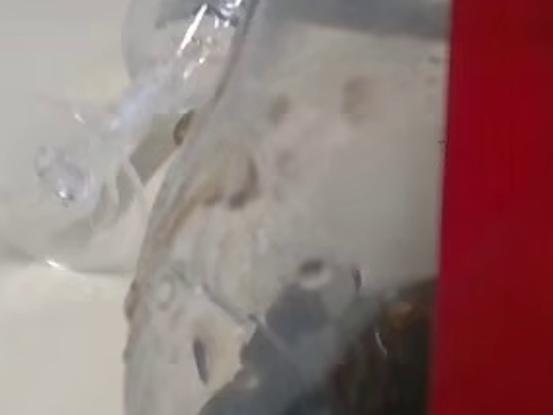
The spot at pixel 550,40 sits 4in from the camera.
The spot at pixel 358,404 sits 3in from the camera.
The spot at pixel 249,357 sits 4in from the camera.
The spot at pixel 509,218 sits 3in from the camera.
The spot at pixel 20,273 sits 11in from the camera.
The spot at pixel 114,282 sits 11in from the camera.
